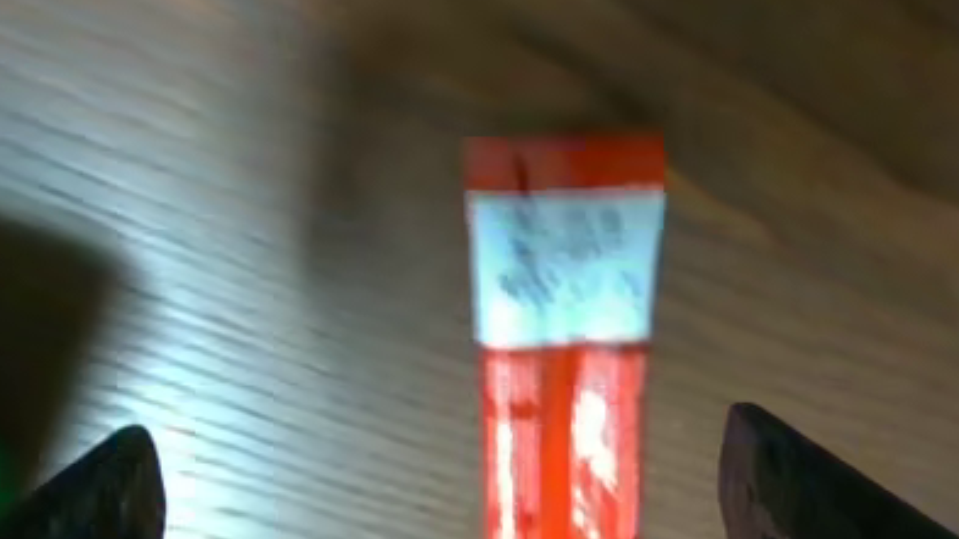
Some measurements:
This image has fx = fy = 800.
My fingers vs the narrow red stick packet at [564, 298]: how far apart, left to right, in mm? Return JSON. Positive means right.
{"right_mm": 24}
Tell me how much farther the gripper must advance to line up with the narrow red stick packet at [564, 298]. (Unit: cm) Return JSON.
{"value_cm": 4.1}
